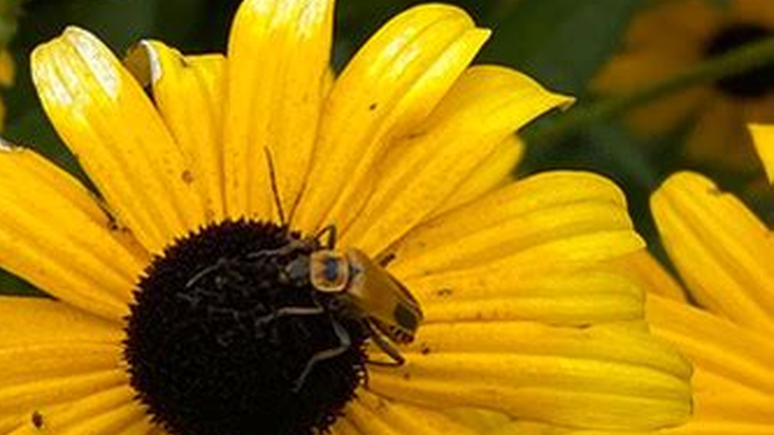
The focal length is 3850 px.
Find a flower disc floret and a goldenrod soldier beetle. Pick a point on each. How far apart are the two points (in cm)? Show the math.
Flower disc floret: pixel (240, 345), depth ≈ 28.4 cm
Goldenrod soldier beetle: pixel (347, 291), depth ≈ 28.0 cm
Difference in the image plane ≈ 0.9 cm
Depth difference = 28.4 − 28.0 = 0.4 cm
Straight-line distance = √(difference in the image plane² + depth difference²) = √(0.9² + 0.4²) = 1.0 cm
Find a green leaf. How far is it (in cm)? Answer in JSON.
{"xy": [582, 3], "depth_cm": 38.7}
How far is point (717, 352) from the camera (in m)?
0.31
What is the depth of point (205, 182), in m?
0.30
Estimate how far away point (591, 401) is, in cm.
29.0
